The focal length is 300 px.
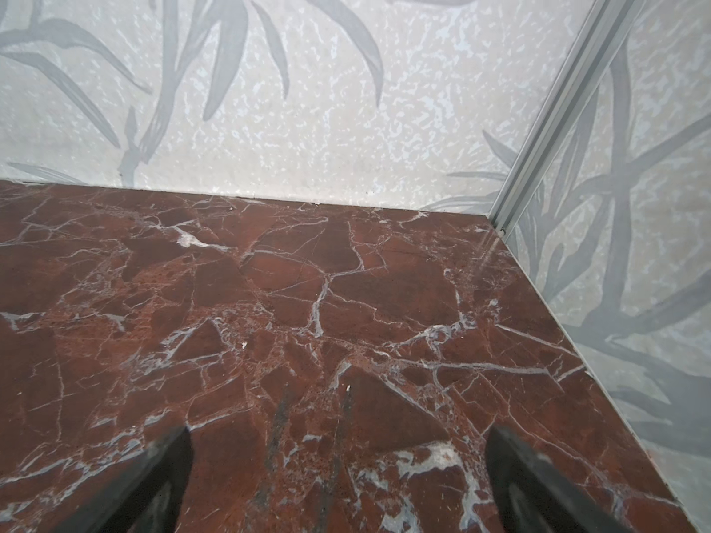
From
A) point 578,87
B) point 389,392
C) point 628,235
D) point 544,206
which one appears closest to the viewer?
point 389,392

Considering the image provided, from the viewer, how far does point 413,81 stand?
1.329 ft

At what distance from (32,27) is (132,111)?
4.52 inches

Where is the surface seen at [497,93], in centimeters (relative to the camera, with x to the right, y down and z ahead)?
(19.1, -22.0, 42.5)

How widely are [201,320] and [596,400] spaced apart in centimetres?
38.1

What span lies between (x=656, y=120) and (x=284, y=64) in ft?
1.35

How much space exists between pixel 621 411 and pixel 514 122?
0.36 metres

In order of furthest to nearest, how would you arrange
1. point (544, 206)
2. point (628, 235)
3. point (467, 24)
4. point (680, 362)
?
point (544, 206)
point (467, 24)
point (628, 235)
point (680, 362)

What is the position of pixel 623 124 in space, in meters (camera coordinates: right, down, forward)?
(0.300, -0.150, 0.362)

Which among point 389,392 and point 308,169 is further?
point 308,169

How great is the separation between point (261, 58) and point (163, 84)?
0.433ft

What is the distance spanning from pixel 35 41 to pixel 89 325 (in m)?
0.34

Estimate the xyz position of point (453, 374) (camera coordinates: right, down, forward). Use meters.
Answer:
(0.091, 0.096, 0.290)

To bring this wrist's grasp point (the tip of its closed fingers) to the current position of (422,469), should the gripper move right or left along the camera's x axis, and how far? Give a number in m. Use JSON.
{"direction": "right", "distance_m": 0.057}

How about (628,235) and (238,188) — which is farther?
(238,188)

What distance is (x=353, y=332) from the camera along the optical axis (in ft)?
1.00

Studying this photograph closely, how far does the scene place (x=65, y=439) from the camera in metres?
0.20

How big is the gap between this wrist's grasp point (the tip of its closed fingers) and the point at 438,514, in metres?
0.17

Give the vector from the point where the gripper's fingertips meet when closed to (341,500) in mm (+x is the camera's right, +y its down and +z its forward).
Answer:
(-2, 100, 112)

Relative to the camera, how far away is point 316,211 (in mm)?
440

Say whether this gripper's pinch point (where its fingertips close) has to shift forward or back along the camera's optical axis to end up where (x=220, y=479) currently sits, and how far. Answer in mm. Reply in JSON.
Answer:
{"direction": "forward", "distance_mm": 107}

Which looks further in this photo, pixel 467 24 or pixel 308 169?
pixel 308 169

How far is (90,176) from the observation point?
1.415 feet

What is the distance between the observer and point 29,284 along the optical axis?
0.916ft

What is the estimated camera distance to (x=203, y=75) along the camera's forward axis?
0.37 m

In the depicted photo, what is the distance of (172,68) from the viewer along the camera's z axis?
1.196 feet

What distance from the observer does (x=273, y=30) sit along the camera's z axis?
354mm
